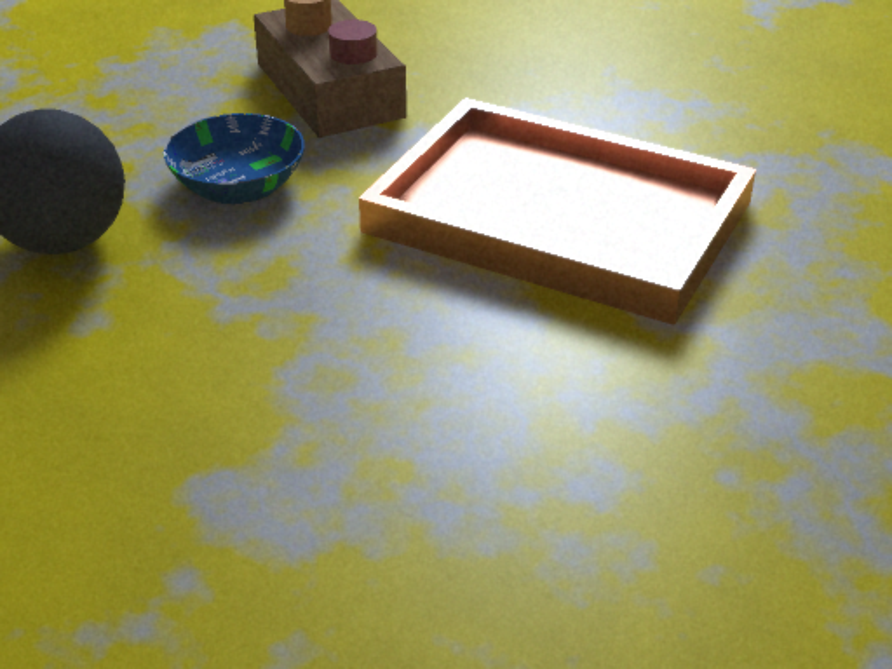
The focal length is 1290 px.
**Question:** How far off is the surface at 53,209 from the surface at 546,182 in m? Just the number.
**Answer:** 0.20

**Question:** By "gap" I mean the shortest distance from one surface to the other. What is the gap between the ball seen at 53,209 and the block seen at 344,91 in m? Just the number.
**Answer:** 0.10

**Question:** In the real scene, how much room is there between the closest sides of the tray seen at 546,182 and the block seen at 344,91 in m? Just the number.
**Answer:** 0.03

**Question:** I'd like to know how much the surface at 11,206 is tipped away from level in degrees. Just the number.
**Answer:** 79

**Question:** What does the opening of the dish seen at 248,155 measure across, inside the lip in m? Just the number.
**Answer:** 0.06

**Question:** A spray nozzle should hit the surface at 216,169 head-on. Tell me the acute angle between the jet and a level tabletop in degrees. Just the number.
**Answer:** 90

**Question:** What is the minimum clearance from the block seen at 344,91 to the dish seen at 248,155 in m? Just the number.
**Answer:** 0.02

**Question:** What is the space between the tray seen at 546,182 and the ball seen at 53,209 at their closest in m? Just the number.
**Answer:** 0.09

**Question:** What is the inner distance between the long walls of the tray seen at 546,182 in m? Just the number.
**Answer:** 0.08

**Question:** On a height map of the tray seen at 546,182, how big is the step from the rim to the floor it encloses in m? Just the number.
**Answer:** 0.01

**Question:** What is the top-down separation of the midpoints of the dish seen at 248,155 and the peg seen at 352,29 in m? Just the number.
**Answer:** 0.08

